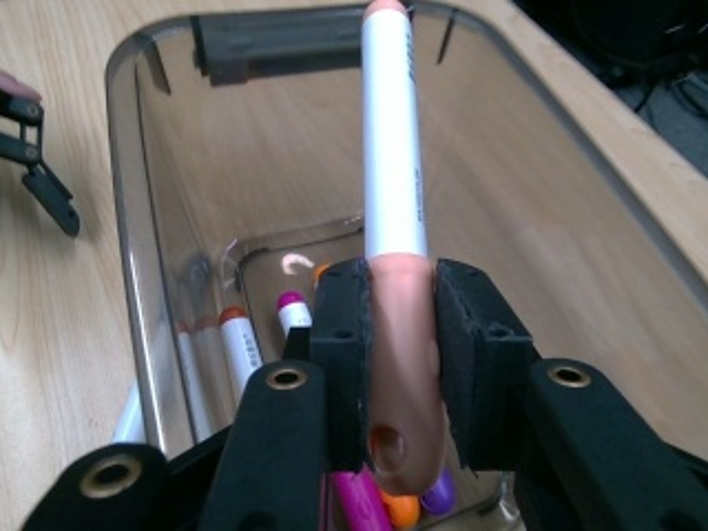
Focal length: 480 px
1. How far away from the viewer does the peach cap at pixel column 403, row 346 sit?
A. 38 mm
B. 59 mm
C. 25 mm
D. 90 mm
D.
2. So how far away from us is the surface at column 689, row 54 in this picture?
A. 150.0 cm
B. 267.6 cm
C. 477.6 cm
A.
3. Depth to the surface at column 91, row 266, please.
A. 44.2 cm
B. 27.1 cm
B.
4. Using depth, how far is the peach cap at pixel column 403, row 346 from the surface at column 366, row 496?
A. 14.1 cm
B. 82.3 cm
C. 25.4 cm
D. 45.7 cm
A.
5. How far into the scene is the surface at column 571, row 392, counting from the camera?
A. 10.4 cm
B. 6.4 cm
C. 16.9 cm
B.
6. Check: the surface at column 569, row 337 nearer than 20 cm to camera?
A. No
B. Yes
A.
